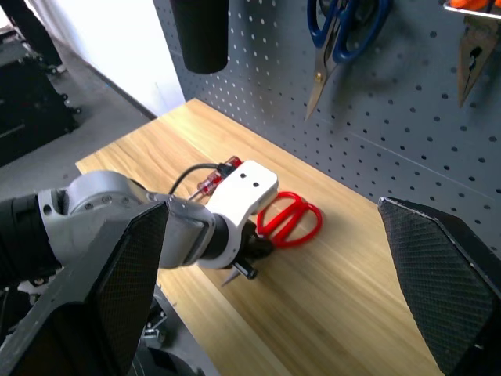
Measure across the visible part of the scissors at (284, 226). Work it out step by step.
Real size ≈ 7.7 cm
Endpoints: (271, 240), (308, 203)
Size in pixels = √((308 - 271)² + (240 - 203)²) = 52 px
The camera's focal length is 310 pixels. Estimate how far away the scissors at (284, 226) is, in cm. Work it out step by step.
Distance = focal length × real size / size in pixels = 310 × 7.7 / 52 = 45.9 cm
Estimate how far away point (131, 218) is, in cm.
7.9
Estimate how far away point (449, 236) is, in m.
0.069
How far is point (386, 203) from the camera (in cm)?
10.0
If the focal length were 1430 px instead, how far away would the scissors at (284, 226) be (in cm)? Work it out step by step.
Distance = focal length × real size / size in pixels = 1430 × 7.7 / 52 = 211.8 cm
